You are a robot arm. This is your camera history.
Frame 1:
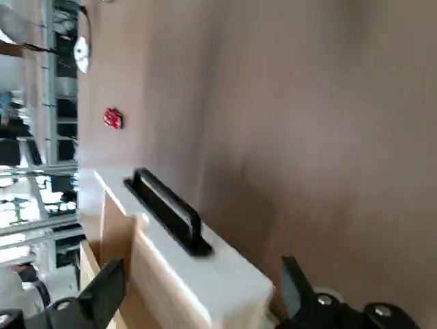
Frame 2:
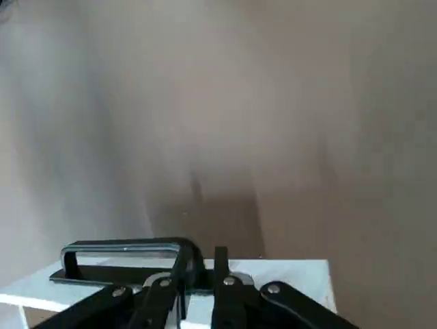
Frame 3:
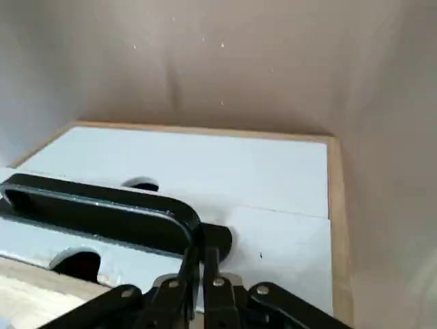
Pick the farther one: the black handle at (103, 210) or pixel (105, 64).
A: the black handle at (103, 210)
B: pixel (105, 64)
B
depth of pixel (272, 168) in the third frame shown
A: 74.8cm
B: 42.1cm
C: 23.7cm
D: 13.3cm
C
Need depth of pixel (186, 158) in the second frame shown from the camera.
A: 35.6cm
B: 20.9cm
A
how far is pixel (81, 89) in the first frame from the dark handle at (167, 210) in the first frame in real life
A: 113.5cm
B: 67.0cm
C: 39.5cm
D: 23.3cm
A
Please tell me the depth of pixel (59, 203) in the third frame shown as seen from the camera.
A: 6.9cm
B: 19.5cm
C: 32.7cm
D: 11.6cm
B
